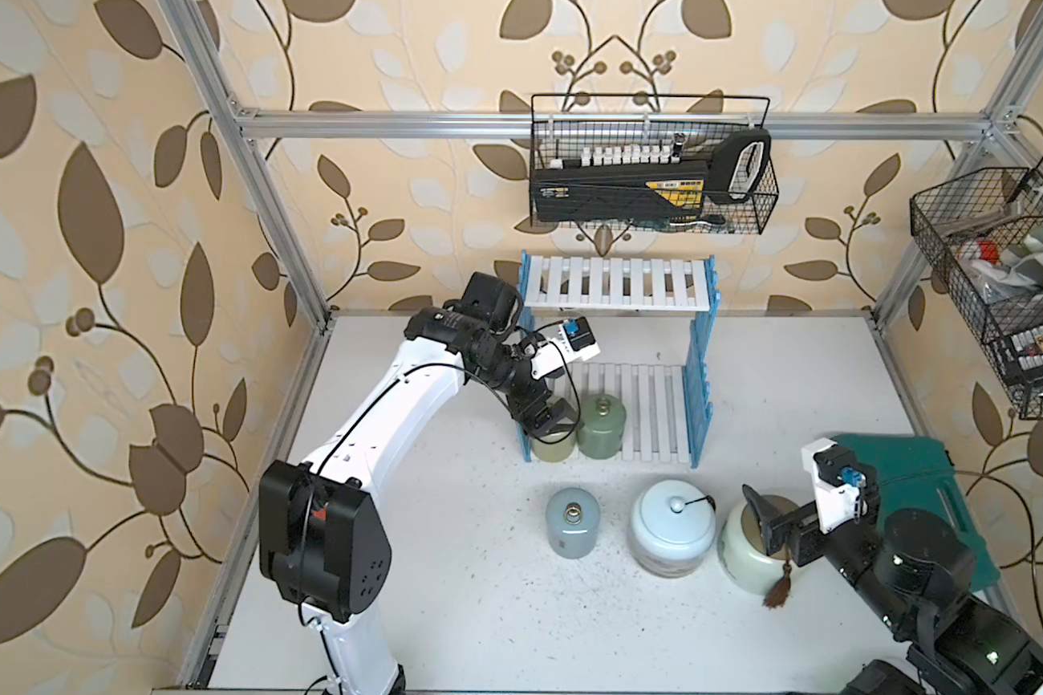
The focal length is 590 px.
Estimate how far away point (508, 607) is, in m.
0.86
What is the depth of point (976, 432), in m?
1.00
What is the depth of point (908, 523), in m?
0.52
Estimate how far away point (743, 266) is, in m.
1.18
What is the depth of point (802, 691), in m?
0.79
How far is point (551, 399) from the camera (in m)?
0.73
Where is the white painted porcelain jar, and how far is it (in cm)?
(671, 522), 82.2 cm
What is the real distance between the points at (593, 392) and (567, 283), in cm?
25.0
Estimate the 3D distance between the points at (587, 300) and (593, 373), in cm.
26.7
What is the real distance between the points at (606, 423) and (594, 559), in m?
0.21
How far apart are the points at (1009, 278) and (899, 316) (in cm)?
48.1
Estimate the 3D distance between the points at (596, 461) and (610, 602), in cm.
23.0
